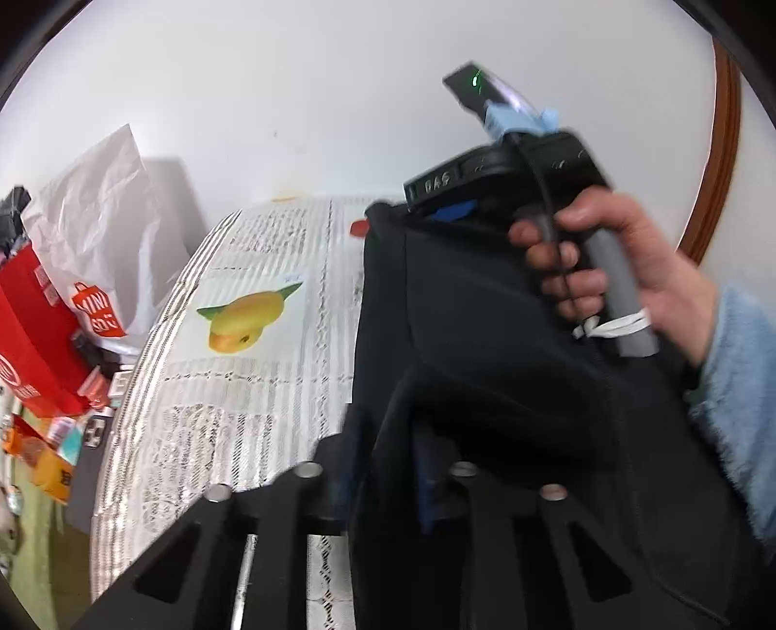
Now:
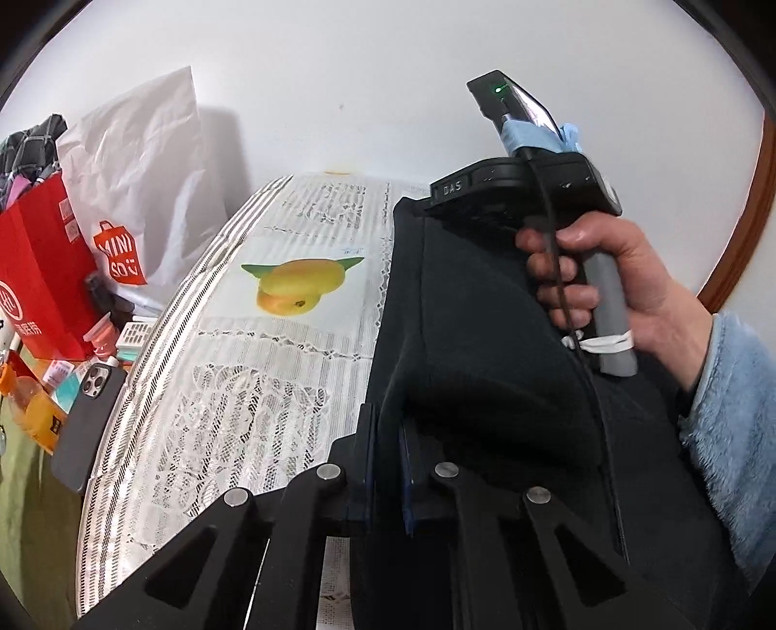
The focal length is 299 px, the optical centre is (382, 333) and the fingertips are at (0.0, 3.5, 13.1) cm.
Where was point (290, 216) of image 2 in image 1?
[238, 253]
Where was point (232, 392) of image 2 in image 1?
[195, 428]
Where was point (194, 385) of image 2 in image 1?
[165, 425]
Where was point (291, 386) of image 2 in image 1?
[243, 416]
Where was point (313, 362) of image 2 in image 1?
[260, 392]
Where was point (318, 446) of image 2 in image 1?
[269, 466]
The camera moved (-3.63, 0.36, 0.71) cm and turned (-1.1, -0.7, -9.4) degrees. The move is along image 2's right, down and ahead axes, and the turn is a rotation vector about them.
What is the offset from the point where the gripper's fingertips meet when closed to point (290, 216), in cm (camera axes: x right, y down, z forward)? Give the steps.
Match in image 1: (238, 253)
Lens distortion: too large to triangulate
Depth ≈ 24.8 cm
Right of the camera ≈ -8.3 cm
Down from the camera ≈ -10.7 cm
From the fingertips = (right, down, depth) - fingertips = (-8.3, -10.7, 24.8) - (0.0, 3.5, 13.1) = (-8.3, -14.2, 11.7) cm
Between the fingers? no
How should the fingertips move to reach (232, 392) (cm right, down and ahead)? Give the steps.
Match in image 1: (195, 428)
Lens distortion: too large to triangulate
Depth ≈ 13.4 cm
Right of the camera ≈ -7.5 cm
Down from the camera ≈ 2.9 cm
From the fingertips = (right, down, depth) - fingertips = (-7.5, 2.9, 13.4) - (0.0, 3.5, 13.1) = (-7.5, -0.6, 0.3) cm
Between the fingers? no
